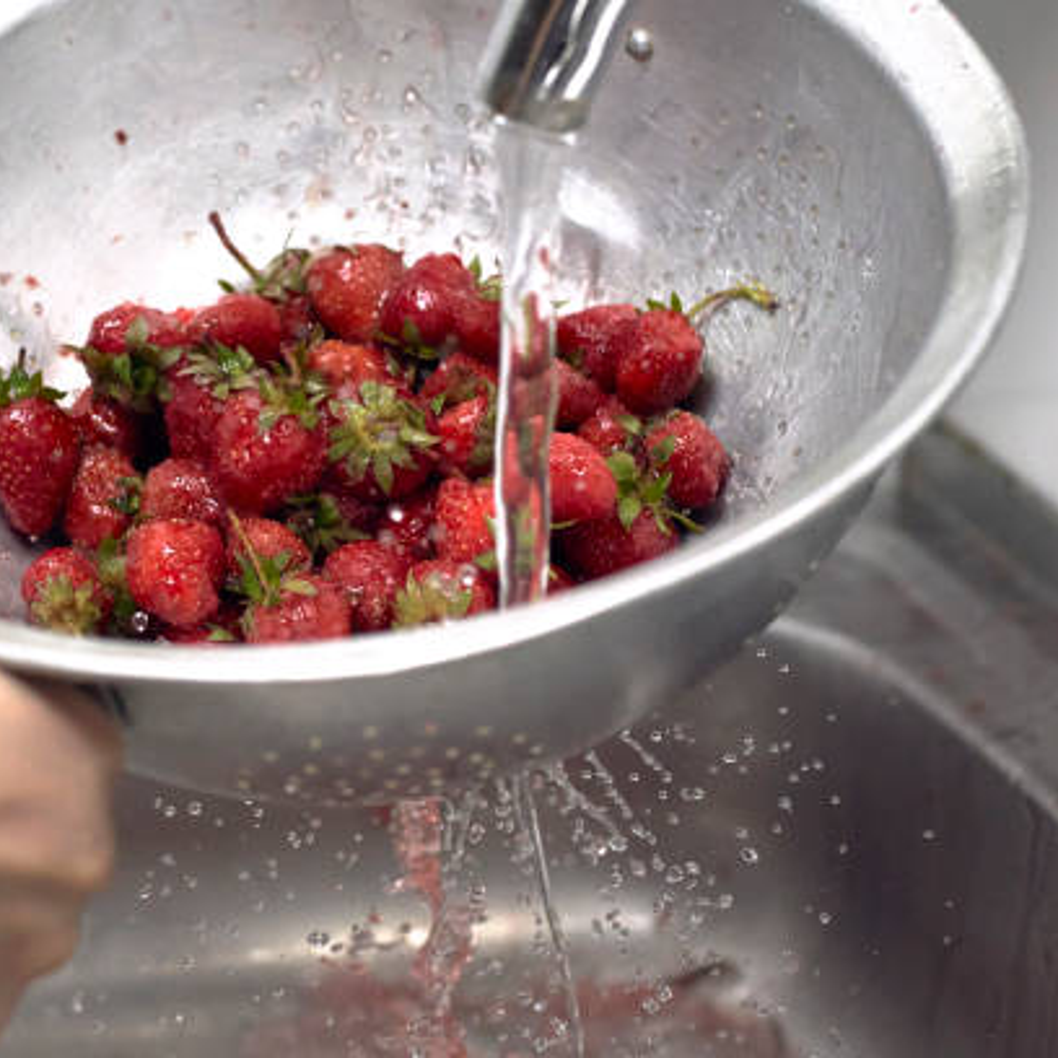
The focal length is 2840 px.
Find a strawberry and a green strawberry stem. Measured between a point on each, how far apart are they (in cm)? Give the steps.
Strawberry: pixel (27, 447), depth ≈ 61.9 cm
Green strawberry stem: pixel (735, 294), depth ≈ 63.6 cm
Difference across the image ≈ 16.0 cm
Depth difference = 63.6 − 61.9 = 1.7 cm
Straight-line distance = √(difference across the image² + depth difference²) = √(16.0² + 1.7²) = 16.1 cm
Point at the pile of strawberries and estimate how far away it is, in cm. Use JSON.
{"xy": [333, 449], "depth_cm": 62.4}
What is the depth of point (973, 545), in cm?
81.0
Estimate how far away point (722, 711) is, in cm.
76.7
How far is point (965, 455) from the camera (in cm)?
81.5
